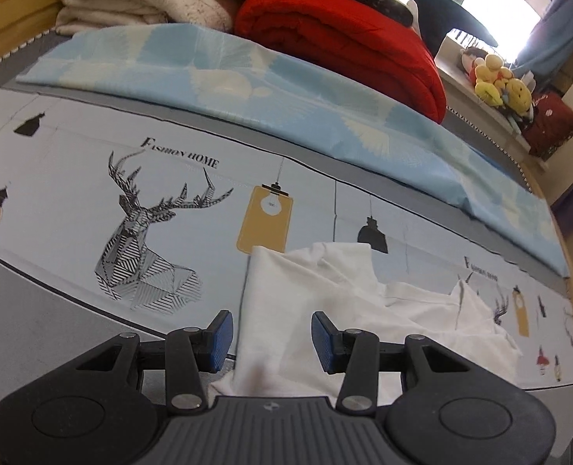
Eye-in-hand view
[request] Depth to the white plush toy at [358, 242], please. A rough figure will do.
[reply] I don't see the white plush toy anywhere in the frame.
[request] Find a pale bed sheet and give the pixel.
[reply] [67, 174]
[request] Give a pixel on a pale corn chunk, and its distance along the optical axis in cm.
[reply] I'd need a view that shows the pale corn chunk, and this one doesn't.
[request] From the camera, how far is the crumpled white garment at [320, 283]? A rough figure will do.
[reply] The depth is 34 centimetres.
